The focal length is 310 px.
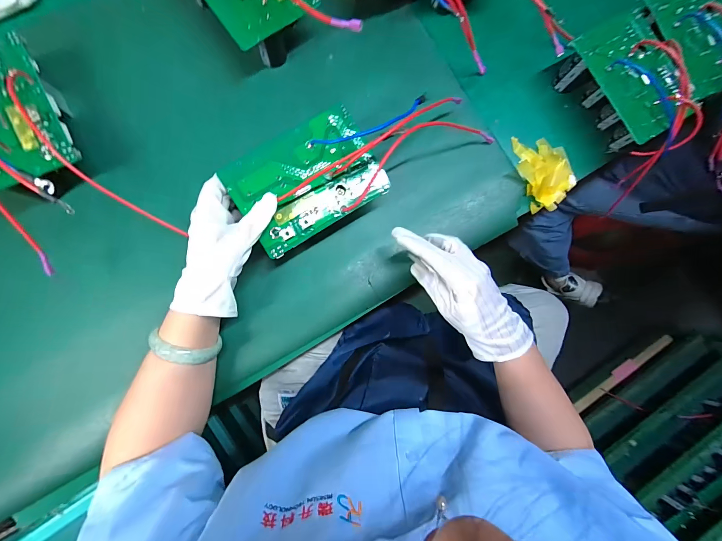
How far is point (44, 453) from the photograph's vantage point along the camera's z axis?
408 millimetres

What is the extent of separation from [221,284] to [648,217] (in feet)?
3.000

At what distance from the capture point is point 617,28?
0.393m

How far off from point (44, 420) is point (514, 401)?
0.615 metres

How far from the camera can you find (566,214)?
77.7cm

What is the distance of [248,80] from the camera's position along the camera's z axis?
40.5 cm

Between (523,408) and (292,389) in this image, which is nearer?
(523,408)

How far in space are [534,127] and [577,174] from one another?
0.288 ft

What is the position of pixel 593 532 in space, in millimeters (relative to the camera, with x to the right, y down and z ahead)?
(179, 202, 238)

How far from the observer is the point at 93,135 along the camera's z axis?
0.375 metres

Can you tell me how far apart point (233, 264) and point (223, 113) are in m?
0.222

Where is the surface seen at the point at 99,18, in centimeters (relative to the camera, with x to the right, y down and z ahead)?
(-33.3, -32.0, 39.2)

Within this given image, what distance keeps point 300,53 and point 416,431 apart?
0.489 m

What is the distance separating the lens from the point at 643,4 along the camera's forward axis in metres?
0.400

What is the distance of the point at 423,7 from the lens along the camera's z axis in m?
0.430

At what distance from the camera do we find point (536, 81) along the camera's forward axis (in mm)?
433

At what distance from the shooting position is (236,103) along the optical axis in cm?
40.2

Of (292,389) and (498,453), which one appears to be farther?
(292,389)

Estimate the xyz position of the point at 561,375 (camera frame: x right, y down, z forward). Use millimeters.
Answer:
(790, 413, 1215)

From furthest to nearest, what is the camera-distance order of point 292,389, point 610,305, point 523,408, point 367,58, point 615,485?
point 610,305
point 292,389
point 367,58
point 523,408
point 615,485

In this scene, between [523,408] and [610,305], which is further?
[610,305]

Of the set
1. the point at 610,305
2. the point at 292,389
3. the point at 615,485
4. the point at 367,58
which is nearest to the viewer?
the point at 615,485

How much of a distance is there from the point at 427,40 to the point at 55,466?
29.88 inches
